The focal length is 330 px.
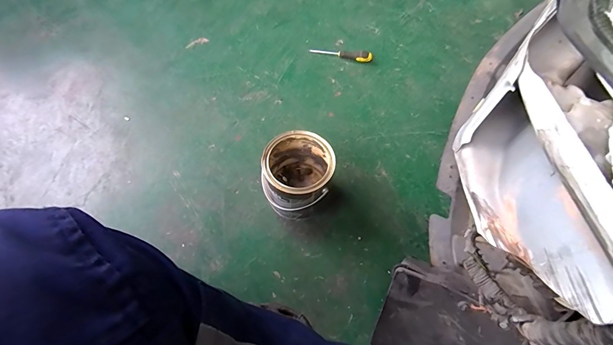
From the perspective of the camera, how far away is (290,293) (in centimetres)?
72.5

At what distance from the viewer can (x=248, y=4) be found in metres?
1.22

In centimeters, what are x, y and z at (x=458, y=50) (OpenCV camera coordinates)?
(52.3, -42.1, 112.5)

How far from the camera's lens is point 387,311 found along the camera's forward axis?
24.34 inches

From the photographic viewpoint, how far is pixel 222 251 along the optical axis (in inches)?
30.46

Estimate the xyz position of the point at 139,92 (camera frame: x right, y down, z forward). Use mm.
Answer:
(-504, -240, 983)

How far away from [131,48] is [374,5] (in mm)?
887

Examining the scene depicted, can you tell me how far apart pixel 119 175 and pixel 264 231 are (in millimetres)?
412

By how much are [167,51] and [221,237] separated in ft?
2.19

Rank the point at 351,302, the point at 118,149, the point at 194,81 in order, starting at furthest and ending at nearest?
the point at 194,81
the point at 118,149
the point at 351,302

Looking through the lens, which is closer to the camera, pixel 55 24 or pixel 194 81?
pixel 194 81

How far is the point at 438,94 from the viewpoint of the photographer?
1.03 m

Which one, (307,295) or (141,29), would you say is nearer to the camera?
(307,295)

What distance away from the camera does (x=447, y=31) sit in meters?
1.17

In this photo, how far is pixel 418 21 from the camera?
1198mm

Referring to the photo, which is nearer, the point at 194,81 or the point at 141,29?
the point at 194,81

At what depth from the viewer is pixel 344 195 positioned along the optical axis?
2.787 ft

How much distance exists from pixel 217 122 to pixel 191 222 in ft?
1.00

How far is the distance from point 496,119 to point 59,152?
1019 mm

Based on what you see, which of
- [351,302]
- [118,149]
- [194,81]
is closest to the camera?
[351,302]

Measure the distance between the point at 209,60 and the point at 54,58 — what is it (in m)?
0.48

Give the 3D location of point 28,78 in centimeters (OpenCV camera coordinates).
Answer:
(-84.2, -28.3, 98.6)

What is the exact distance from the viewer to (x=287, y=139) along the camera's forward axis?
781 millimetres
